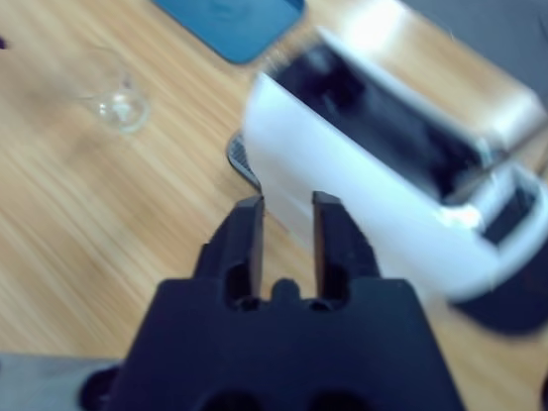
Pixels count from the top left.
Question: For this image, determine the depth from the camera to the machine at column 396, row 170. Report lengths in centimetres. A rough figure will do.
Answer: 17 cm.

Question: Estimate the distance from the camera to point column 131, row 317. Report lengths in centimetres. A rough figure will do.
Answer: 35 cm.

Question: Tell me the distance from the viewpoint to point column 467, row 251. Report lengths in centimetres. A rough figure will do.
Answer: 16 cm.

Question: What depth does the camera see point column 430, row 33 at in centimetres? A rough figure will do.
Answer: 47 cm.

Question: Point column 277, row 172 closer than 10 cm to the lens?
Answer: No.

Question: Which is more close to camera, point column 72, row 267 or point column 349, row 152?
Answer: Point column 349, row 152.

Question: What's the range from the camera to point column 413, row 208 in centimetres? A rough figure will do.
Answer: 17 cm.

